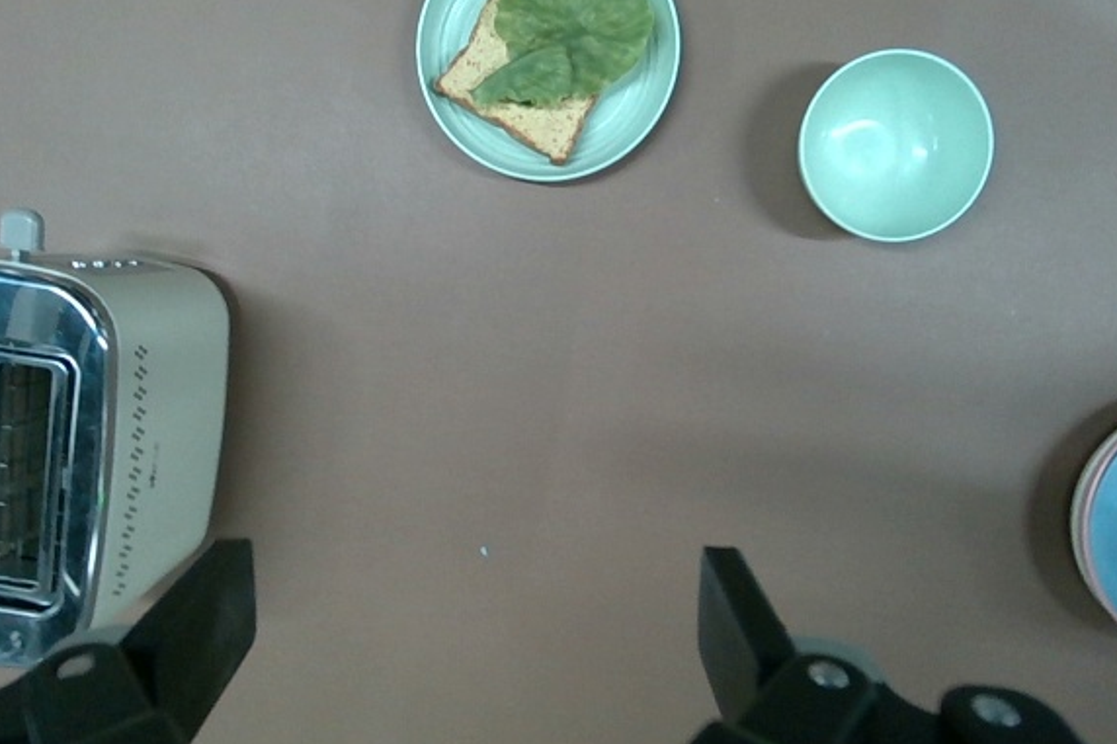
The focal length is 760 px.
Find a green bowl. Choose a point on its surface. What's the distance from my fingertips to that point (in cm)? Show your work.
Where the fingertips would meet: pixel (478, 587), depth ≈ 16.4 cm
Green bowl: pixel (893, 147), depth ≈ 56.7 cm
Forward = object depth - fingertip depth = 56.7 - 16.4 = 40.3 cm
Right of the fingertips ≈ 28.7 cm
Down from the fingertips ≈ -17.8 cm
Total distance = sqrt(forward^2 + right^2 + down^2) = sqrt(40.3^2 + 28.7^2 + (-17.8)^2) = 52.6 cm
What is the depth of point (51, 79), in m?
0.614
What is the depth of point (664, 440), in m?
0.604
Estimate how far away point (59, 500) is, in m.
0.458
